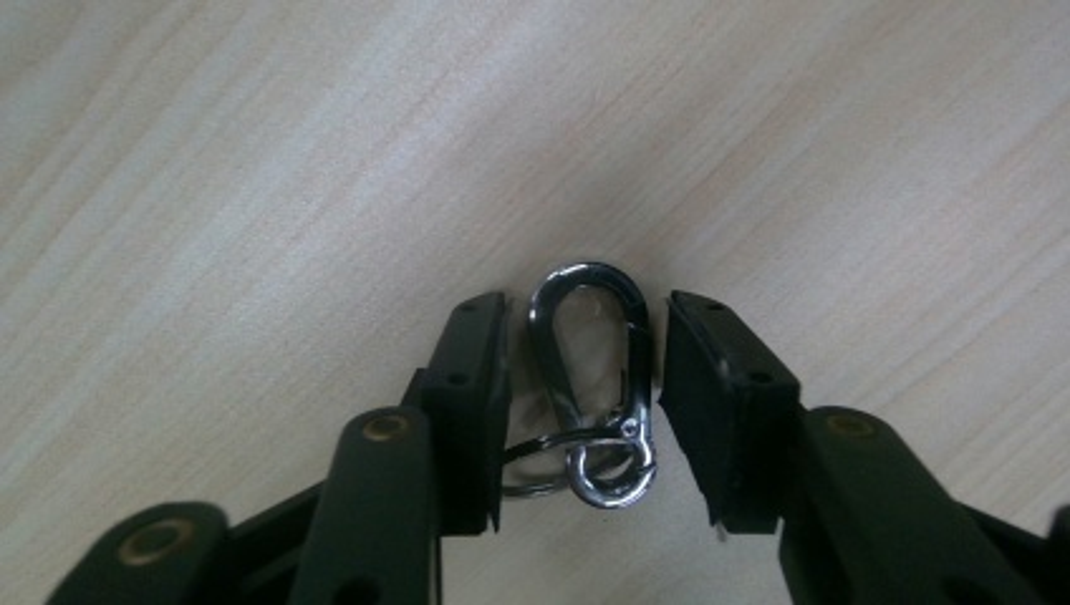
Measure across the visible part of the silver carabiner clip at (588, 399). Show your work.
True size ≈ 4.1 cm
Opposite edges: (576, 491), (606, 266)
Size in the image = √((606 − 576)² + (491 − 266)²) = 227 px
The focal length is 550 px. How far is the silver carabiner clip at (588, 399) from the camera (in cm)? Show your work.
Distance = focal length × true size / size in the image = 550 × 4.1 / 227 = 9.9 cm
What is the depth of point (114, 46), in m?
0.09
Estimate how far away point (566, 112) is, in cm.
10.0
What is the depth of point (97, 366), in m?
0.10
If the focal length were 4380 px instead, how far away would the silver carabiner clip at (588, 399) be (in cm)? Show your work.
Distance = focal length × true size / size in the image = 4380 × 4.1 / 227 = 79.1 cm
